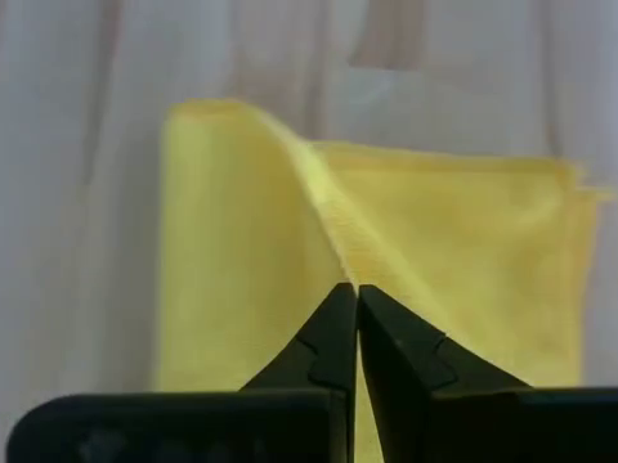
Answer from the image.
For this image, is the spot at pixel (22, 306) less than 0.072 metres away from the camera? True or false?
False.
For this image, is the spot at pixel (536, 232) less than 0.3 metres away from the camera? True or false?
True.
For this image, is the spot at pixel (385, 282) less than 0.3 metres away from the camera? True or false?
True.
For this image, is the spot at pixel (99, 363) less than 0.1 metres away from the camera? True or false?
False.
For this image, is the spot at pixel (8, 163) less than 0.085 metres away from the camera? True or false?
False.
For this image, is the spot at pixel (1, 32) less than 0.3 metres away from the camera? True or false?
True.
